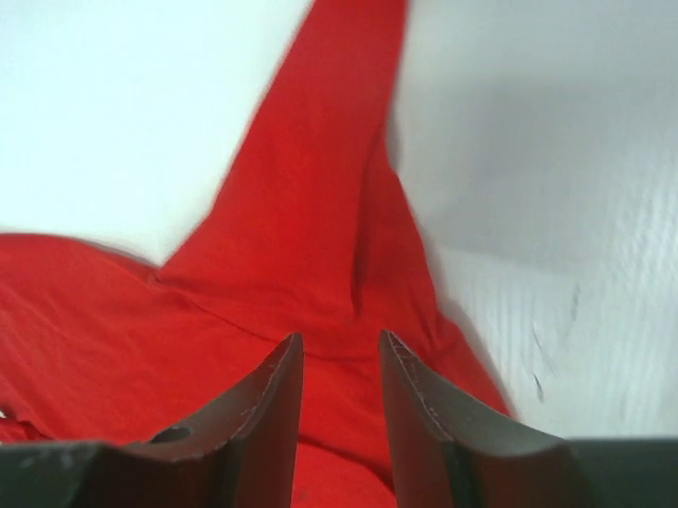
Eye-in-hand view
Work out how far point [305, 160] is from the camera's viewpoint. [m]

0.192

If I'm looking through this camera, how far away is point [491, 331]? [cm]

18.4

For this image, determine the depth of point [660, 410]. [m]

0.162

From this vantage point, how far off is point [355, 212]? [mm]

188

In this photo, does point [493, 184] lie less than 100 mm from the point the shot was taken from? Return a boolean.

False

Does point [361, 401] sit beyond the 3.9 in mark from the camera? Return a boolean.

True

